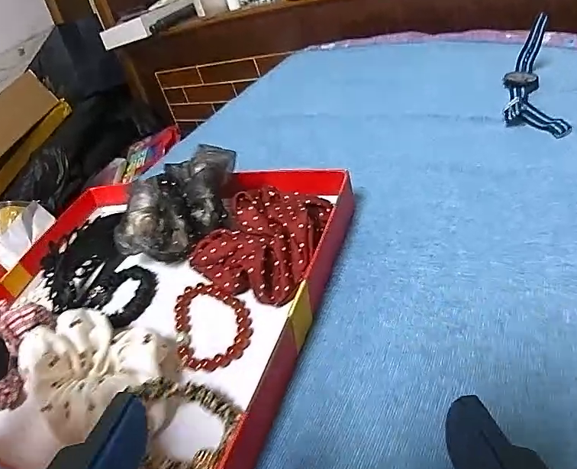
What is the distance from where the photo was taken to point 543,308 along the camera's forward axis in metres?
0.221

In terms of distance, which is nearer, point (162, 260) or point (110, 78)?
point (162, 260)

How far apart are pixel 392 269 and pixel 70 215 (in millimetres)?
302

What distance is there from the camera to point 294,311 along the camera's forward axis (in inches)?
9.26

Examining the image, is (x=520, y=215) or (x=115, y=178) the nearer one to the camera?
(x=520, y=215)

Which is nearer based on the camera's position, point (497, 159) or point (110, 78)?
point (497, 159)

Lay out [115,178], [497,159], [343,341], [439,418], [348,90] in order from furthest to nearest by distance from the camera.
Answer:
[115,178] → [348,90] → [497,159] → [343,341] → [439,418]

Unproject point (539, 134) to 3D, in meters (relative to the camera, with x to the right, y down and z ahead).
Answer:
(0.220, -0.093, 0.366)

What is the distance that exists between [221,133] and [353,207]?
264 mm

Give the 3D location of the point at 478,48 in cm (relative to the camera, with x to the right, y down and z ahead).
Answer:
(26.3, -26.5, 58.2)

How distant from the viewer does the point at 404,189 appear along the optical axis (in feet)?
1.146

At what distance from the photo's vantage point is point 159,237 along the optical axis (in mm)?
318

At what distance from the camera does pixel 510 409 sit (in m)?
0.183

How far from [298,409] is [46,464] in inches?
5.91

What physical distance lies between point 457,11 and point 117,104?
949 mm

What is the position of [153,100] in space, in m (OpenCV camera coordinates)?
(-0.404, -0.406, 1.327)

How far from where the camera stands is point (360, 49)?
688 mm

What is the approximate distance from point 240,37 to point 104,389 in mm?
933

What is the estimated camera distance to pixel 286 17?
0.897 meters

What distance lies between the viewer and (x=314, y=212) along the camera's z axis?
12.15 inches

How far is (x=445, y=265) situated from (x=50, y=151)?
1026 millimetres

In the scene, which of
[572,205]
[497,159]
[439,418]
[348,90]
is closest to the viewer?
[439,418]

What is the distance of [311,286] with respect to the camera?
25.7 centimetres
